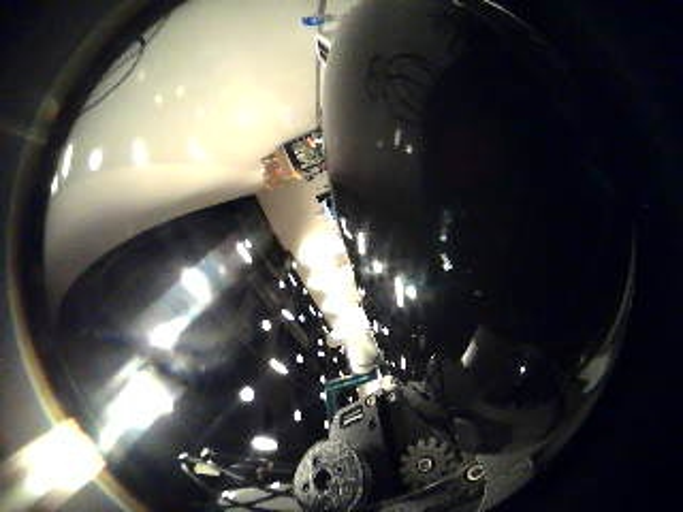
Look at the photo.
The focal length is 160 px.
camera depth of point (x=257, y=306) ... 12.2 feet.
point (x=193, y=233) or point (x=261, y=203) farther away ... Point (x=261, y=203).
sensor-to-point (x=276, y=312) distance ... 14.2 feet.
